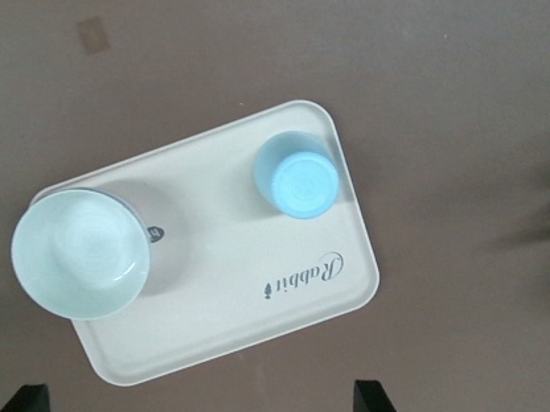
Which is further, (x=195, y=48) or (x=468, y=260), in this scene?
(x=468, y=260)

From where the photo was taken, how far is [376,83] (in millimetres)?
491

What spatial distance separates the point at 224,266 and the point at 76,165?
0.173 metres

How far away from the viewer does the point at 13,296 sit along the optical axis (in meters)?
0.494

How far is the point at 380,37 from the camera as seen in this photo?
48.1 centimetres

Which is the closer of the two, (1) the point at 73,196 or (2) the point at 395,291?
(1) the point at 73,196

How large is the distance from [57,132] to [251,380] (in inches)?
12.63

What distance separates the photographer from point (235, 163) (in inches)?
19.28

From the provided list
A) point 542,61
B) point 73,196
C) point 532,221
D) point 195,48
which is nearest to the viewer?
point 73,196

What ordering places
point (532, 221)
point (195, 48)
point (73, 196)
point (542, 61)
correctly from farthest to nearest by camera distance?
point (532, 221) > point (542, 61) > point (195, 48) > point (73, 196)

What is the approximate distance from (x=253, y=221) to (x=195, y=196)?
0.062 meters

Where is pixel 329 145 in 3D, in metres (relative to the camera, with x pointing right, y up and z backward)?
(0.052, 0.058, -0.495)

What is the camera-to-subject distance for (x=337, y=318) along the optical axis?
0.540 meters

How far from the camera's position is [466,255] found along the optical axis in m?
0.541

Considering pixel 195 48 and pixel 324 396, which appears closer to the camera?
pixel 195 48

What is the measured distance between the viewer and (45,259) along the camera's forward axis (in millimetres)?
457

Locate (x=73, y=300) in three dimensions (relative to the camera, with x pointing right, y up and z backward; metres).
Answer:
(-0.185, -0.087, -0.457)

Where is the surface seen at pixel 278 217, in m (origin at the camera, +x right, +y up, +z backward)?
(0.002, -0.011, -0.506)

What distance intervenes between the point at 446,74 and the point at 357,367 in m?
0.312

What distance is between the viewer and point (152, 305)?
511 mm

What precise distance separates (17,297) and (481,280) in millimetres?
475

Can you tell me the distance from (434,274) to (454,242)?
0.125 feet

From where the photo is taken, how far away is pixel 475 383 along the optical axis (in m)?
0.575
